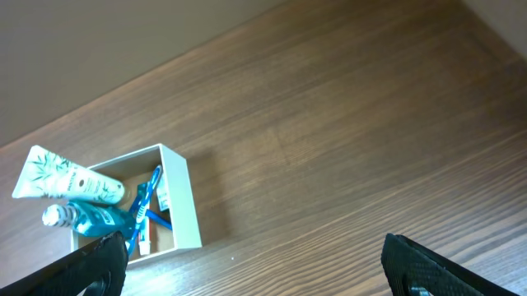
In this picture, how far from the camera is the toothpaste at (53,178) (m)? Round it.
0.41
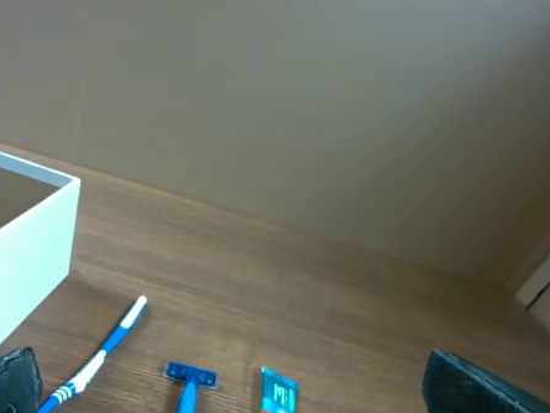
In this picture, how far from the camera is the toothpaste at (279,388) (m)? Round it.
0.33
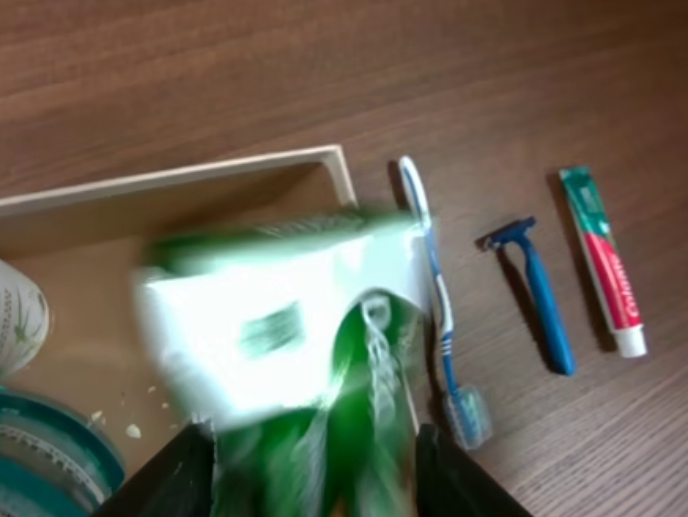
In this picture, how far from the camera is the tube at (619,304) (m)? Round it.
0.36
